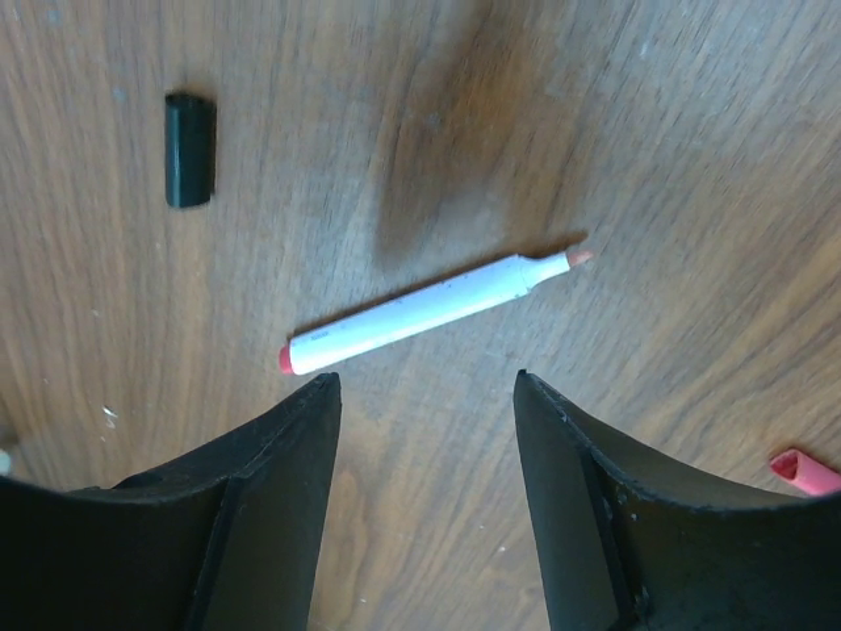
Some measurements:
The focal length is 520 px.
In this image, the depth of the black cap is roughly 13.7 centimeters.
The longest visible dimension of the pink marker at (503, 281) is 11.1 centimeters.
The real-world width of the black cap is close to 1.3 centimeters.
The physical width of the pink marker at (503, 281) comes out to 1.3 centimeters.
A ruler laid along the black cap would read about 3.1 centimeters.
